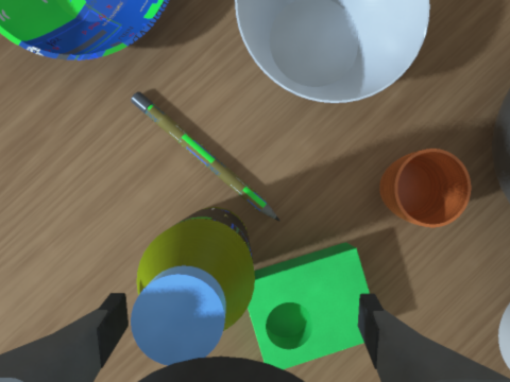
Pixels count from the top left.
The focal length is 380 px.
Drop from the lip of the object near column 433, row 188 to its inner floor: 4.1 centimeters
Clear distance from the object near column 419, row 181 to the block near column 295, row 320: 3.8 centimeters
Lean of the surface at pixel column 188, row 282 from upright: 89°
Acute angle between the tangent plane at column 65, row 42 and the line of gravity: 46°
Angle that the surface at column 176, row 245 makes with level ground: 68°
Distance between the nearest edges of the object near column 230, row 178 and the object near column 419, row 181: 8.0 centimeters
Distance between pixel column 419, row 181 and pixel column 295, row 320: 14.6 centimeters
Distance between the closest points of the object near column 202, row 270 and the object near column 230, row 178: 1.3 centimeters
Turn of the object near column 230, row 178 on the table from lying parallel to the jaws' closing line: 41°
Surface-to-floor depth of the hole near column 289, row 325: 2.1 centimeters
